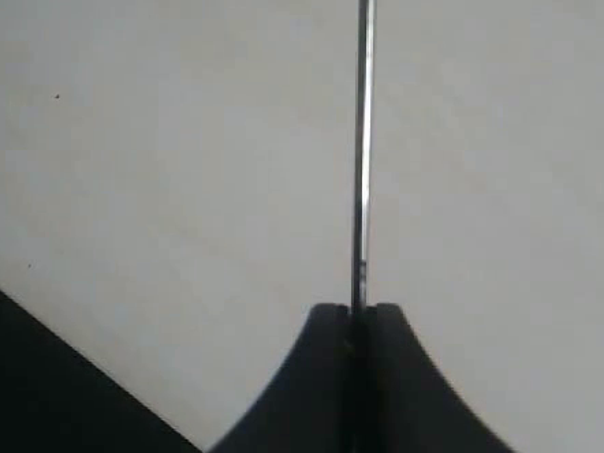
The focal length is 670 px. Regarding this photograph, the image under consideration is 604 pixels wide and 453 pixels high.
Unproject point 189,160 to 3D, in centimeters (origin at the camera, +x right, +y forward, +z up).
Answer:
(-5.5, 33.2, 3.3)

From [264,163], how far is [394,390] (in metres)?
0.248

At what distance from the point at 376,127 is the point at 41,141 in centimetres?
16.4

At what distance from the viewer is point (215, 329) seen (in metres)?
0.327

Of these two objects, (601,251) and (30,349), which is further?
(30,349)

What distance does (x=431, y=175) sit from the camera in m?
0.321

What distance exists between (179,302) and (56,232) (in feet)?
0.225

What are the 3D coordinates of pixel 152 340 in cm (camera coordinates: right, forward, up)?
(-6.9, 32.9, -5.3)

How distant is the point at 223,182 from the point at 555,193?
0.160m

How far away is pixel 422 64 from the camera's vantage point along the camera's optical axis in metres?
0.324

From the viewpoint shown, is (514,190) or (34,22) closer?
(514,190)

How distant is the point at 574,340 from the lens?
312 millimetres

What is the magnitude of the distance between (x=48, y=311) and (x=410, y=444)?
29.0 cm

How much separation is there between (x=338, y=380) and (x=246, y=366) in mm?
238

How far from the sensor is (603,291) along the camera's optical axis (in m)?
0.311

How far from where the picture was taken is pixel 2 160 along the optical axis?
340 millimetres

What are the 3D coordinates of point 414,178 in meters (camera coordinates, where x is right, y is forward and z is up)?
(0.054, 0.322, 0.023)

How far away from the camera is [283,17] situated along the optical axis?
13.06 inches

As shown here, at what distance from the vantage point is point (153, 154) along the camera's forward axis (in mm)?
334

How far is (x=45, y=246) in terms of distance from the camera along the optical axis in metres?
0.336

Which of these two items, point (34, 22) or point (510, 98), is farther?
point (34, 22)
